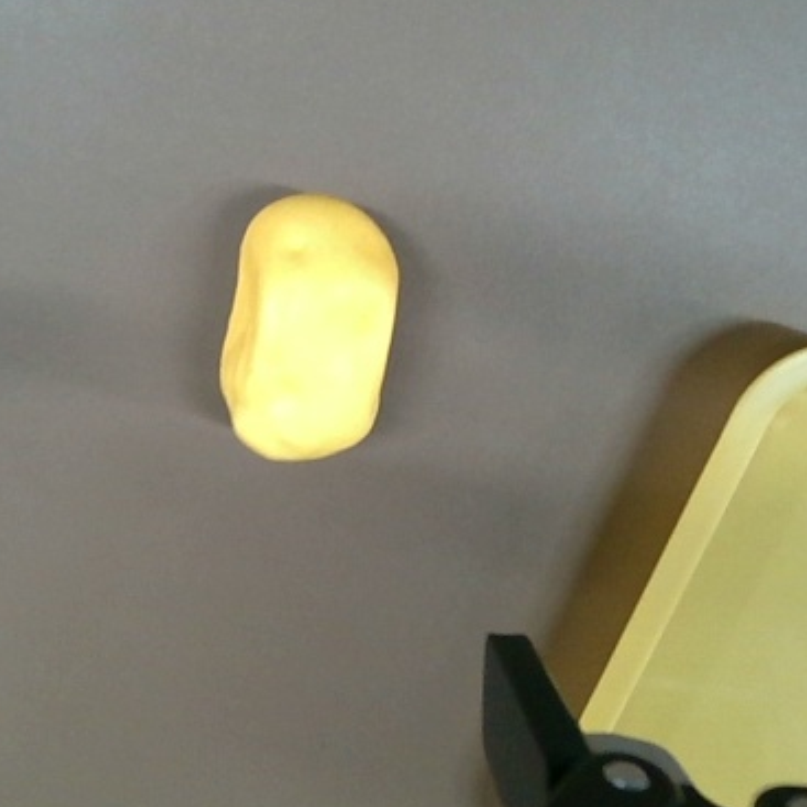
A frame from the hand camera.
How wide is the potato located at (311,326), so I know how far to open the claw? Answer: 6.0 cm.
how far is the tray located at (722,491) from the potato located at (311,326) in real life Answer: 17.4 cm.
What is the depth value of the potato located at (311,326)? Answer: 29.4 cm.
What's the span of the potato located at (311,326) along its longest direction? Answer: 9.5 cm.
